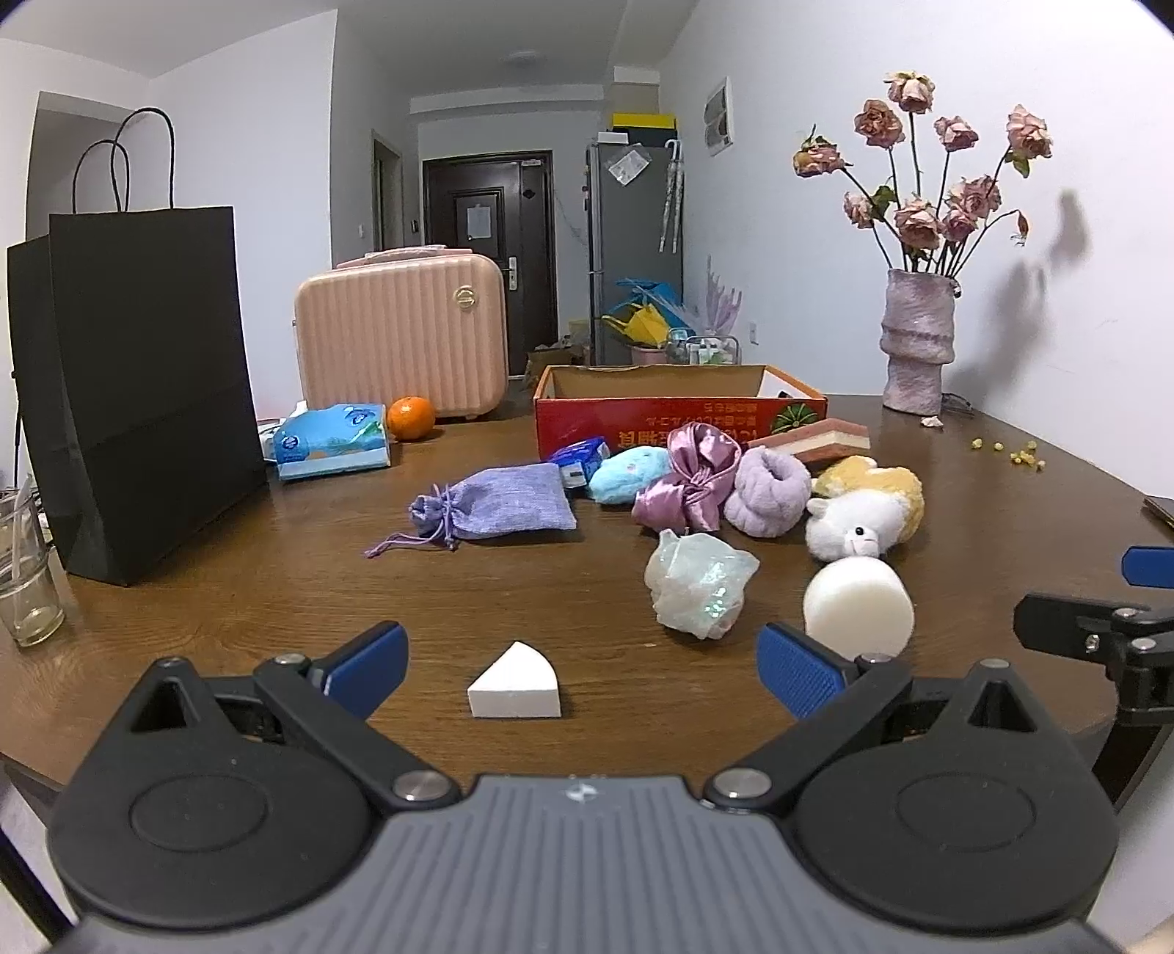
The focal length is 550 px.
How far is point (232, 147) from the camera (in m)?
2.15
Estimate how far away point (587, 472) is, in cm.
49.4
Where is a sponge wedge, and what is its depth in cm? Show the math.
Position in the image: (516, 683)
Edges: (475, 680), (558, 680)
Apparent size = 558 − 475 = 83 px
Actual size ≈ 4.0 cm
Distance = focal length × actual size ÷ apparent size = 550 × 4.0 ÷ 83 = 26.5 cm
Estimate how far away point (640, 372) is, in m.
0.78
